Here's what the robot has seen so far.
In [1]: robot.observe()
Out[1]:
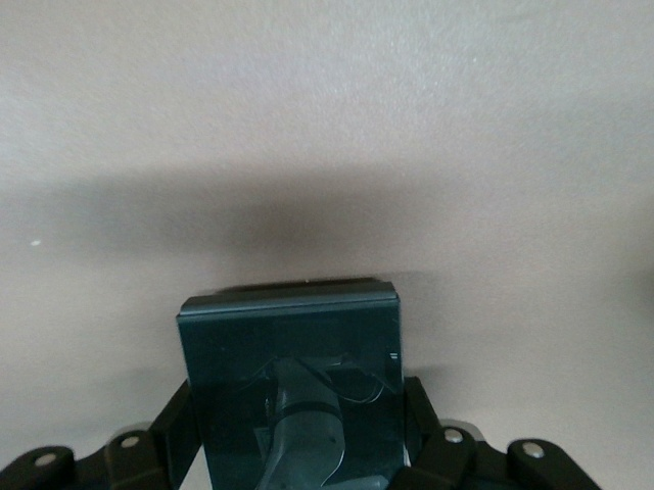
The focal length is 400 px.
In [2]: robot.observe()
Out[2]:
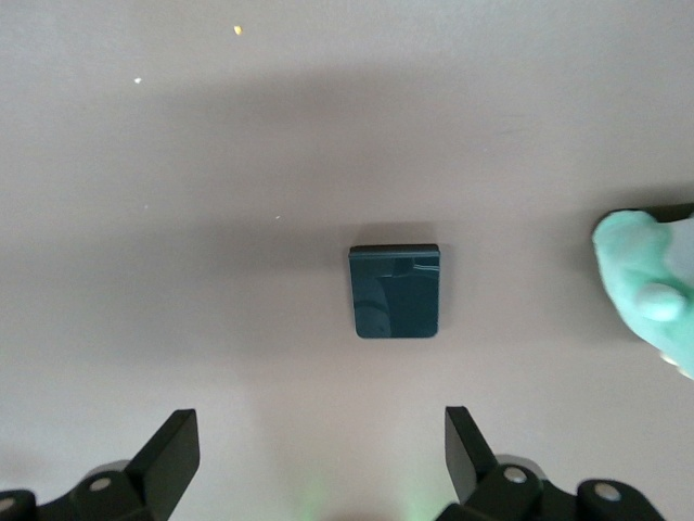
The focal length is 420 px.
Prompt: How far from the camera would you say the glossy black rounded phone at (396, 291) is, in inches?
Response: 13.3 inches

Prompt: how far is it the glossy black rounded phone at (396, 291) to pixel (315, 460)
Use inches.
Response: 10.1 inches

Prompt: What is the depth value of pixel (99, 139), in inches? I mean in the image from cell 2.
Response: 12.4 inches

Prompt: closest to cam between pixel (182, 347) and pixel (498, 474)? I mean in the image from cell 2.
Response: pixel (498, 474)

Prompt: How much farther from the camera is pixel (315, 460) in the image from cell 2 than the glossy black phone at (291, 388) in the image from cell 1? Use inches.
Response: 13.8 inches

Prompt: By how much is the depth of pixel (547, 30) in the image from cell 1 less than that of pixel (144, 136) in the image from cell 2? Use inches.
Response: 7.4 inches

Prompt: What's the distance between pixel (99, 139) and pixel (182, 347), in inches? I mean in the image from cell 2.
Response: 8.0 inches

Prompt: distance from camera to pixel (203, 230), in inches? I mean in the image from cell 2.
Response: 13.6 inches

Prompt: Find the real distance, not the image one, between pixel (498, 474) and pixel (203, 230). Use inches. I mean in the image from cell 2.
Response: 11.8 inches

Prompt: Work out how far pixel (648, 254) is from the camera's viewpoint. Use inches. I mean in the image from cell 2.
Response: 10.1 inches

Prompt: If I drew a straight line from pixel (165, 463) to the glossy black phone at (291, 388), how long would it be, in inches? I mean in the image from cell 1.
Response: 1.6 inches

